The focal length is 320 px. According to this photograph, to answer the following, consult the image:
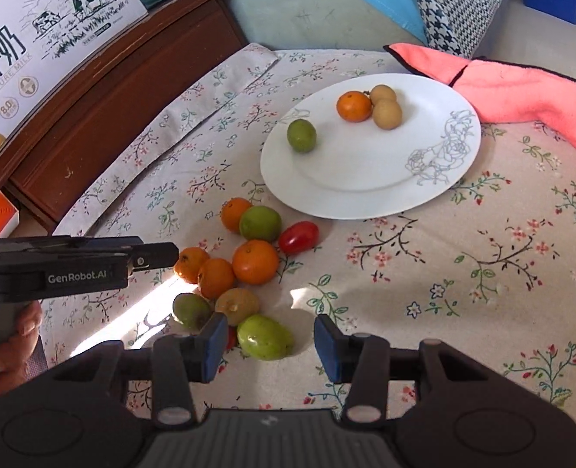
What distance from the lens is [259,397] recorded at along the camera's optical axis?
0.186 metres

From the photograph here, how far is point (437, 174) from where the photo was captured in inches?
8.54

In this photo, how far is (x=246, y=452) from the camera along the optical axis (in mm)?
45

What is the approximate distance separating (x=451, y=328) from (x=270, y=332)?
0.361 feet

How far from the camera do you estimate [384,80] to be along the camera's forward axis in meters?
0.314

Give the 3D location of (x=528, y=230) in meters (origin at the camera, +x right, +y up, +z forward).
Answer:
(0.169, 0.004, 0.179)

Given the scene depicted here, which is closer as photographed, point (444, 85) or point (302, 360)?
point (302, 360)

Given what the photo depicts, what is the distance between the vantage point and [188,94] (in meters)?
0.439

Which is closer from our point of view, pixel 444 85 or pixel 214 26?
pixel 444 85

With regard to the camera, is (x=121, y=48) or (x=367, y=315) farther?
(x=121, y=48)

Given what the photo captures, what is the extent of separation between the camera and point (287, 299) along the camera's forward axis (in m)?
0.221

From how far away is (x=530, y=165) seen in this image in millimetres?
206

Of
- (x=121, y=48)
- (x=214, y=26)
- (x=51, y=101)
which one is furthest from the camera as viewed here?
(x=214, y=26)

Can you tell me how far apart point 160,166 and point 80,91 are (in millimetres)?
159

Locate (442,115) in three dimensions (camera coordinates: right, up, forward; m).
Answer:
(0.142, 0.108, 0.256)

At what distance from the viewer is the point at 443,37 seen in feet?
1.338

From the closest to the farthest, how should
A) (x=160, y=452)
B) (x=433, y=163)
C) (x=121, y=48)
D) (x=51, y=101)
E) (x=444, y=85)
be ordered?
(x=160, y=452) < (x=433, y=163) < (x=444, y=85) < (x=51, y=101) < (x=121, y=48)

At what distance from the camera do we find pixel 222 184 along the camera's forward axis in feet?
1.066

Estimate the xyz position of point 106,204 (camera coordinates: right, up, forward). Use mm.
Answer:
(-242, 42, 384)

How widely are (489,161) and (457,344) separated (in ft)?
0.507

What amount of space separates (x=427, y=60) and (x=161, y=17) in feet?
1.204

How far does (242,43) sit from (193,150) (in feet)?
0.891

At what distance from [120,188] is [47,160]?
0.117m
